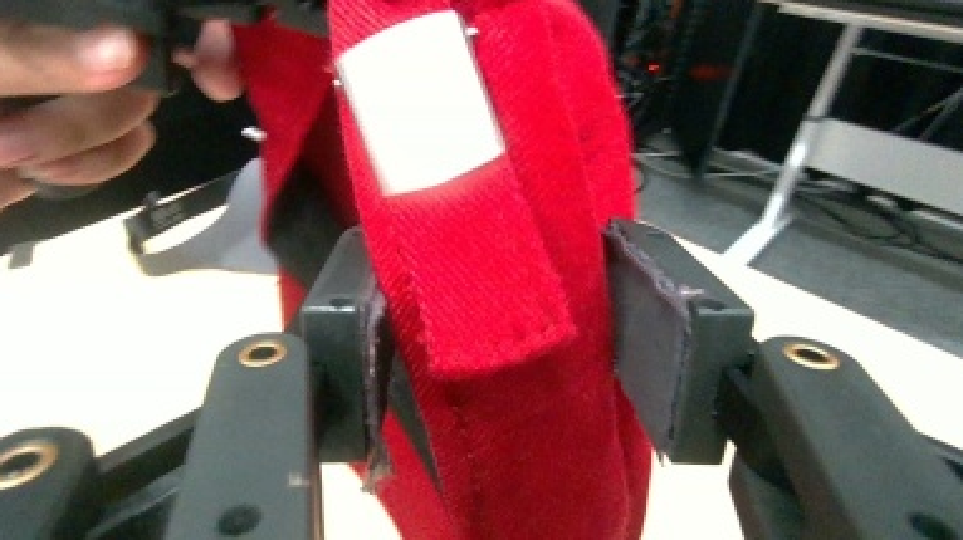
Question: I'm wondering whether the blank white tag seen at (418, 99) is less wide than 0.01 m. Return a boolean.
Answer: false

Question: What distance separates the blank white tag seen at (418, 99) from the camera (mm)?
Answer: 97 mm

